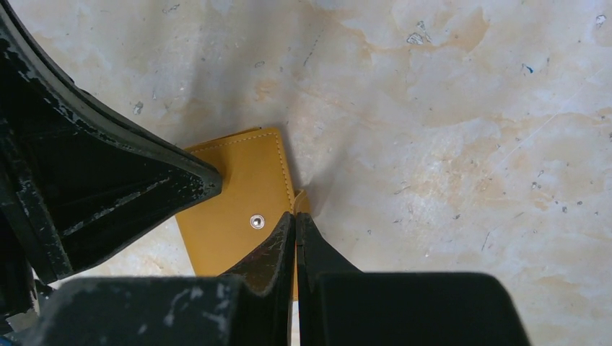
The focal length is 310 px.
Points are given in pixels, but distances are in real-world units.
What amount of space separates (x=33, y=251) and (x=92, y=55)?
143mm

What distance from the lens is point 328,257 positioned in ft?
0.294

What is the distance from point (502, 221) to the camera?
6.88 inches

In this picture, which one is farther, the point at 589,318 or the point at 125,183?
the point at 589,318

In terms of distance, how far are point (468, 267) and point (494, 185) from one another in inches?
2.02

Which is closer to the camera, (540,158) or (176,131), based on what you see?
(540,158)

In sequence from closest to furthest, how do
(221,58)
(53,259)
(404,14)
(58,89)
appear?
1. (58,89)
2. (53,259)
3. (404,14)
4. (221,58)

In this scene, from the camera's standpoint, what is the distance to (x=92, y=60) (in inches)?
7.78

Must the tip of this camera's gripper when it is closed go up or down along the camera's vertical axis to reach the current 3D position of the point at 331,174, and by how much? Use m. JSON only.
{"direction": "up", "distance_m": 0.021}

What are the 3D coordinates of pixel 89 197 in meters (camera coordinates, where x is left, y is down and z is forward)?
(0.086, 0.009, 0.123)

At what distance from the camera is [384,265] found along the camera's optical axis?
0.631 feet

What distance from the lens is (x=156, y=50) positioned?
7.43 inches

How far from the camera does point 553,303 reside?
0.588ft

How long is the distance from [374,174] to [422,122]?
38 millimetres

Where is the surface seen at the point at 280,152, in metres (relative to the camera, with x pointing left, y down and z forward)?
(0.015, -0.013, 0.182)

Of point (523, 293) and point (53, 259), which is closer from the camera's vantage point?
point (53, 259)

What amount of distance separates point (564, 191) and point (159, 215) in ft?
0.694

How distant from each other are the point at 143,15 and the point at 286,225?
16.1 cm

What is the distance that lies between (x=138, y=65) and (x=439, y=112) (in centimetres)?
18.1

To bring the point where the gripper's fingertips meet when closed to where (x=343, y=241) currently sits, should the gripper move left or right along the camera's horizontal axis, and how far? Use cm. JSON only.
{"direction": "right", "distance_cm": 2.7}

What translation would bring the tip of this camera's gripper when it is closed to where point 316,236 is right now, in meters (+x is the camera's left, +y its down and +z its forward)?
(-0.007, 0.001, -0.040)

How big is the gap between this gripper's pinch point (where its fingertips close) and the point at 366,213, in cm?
5.5

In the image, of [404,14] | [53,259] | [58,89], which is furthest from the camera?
[404,14]

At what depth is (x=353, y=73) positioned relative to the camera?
172 millimetres

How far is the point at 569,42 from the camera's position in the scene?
0.497ft

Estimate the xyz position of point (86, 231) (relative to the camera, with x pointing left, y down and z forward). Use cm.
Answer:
(8.9, 2.3, 12.5)

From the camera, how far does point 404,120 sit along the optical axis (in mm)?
173
